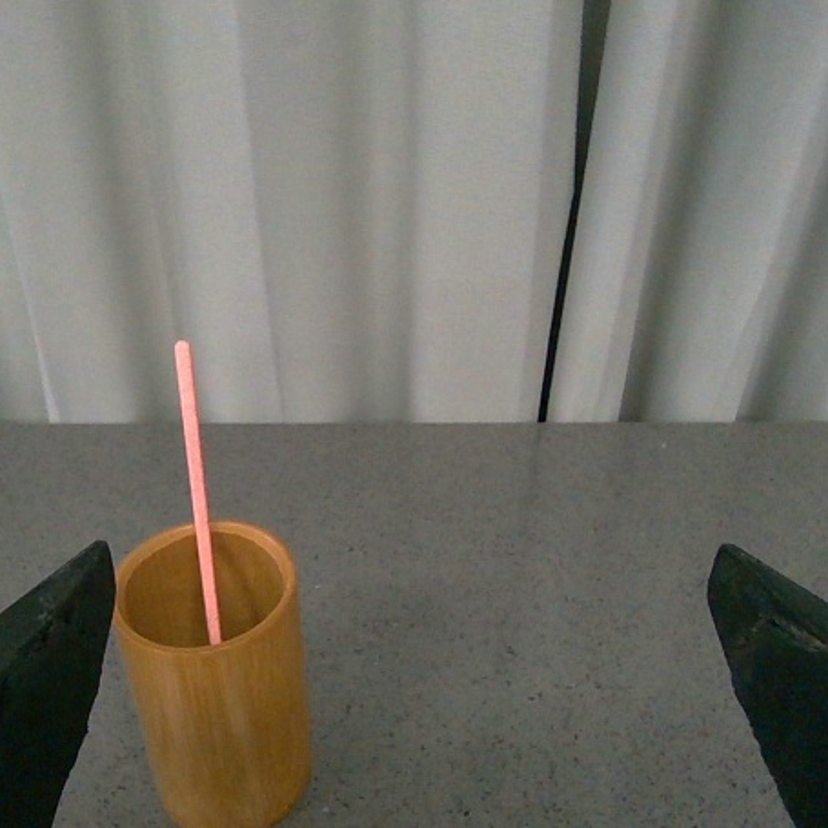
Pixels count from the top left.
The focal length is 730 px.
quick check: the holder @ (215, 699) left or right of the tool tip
Left.
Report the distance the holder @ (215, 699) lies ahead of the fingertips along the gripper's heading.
11.0 centimeters.
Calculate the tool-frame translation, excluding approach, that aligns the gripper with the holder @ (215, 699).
Left 5.6 centimeters / down 17.3 centimeters.
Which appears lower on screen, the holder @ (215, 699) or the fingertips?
The holder @ (215, 699).
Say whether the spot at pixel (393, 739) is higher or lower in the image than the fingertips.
Lower.
